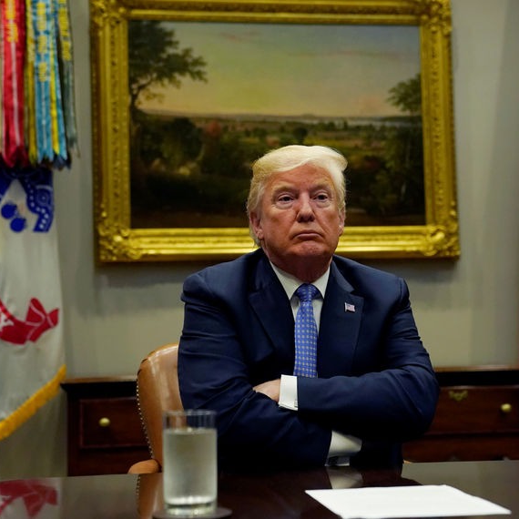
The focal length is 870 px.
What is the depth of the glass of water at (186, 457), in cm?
124.6
